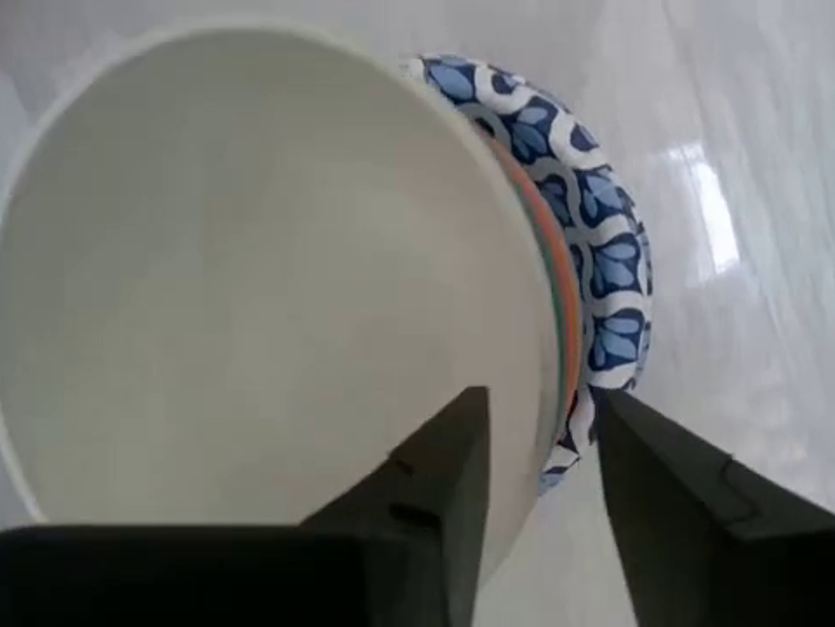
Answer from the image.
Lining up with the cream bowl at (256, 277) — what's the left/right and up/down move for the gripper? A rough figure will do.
Go 90 millimeters to the left and 1 millimeter up.
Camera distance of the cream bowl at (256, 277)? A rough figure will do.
191 millimeters, roughly.
